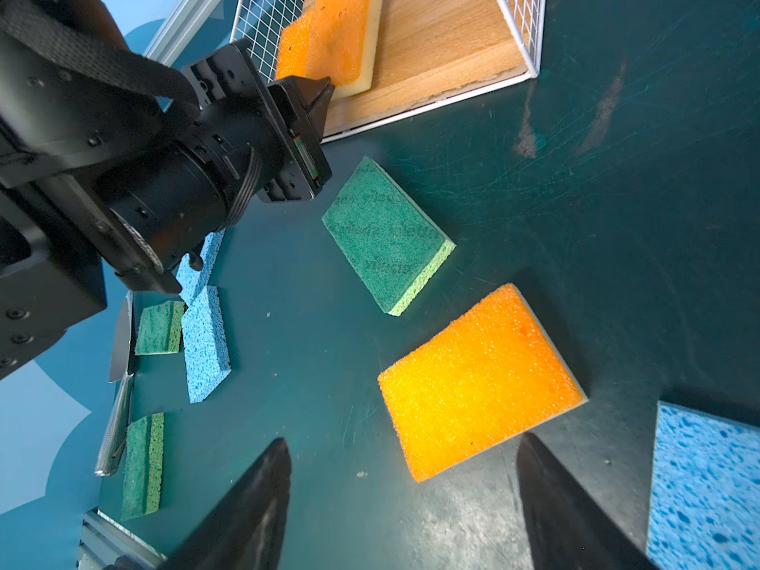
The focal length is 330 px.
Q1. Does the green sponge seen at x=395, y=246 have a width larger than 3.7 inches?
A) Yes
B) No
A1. B

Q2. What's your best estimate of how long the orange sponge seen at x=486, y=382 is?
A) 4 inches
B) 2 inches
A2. A

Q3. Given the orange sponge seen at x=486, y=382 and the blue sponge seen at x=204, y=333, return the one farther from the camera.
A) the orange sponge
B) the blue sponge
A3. B

